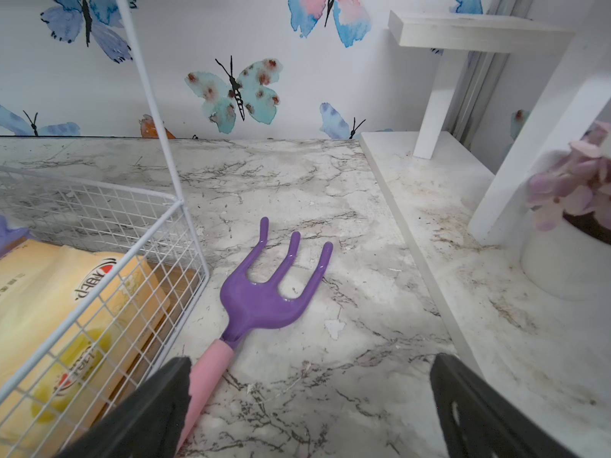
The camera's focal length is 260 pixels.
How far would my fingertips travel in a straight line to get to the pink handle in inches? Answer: 3.6
